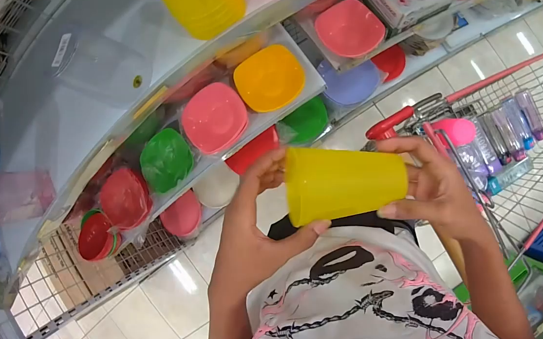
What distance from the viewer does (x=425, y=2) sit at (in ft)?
1.913

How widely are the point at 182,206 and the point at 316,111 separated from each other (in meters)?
0.712

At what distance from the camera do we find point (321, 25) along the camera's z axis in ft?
2.309

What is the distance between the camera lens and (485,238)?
0.842 feet

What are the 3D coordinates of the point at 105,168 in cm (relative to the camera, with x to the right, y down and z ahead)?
(-46.9, -1.7, 75.3)

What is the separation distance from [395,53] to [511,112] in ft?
1.709

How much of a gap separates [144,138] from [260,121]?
0.320m

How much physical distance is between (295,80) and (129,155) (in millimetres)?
483

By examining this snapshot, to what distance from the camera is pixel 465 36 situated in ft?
3.667

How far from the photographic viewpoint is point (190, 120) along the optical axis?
72.2 centimetres

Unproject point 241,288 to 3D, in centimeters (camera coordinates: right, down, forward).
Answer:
(-3.5, 12.1, 29.5)

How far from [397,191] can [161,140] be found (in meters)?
0.678

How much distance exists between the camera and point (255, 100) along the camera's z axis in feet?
2.557

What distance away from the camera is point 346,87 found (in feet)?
3.368

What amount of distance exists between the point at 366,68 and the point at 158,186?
82.4 centimetres

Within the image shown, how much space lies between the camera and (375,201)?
0.945 ft

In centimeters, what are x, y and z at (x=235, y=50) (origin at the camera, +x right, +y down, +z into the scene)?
(-9.6, -28.7, 68.8)

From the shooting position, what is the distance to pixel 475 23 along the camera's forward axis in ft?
3.585
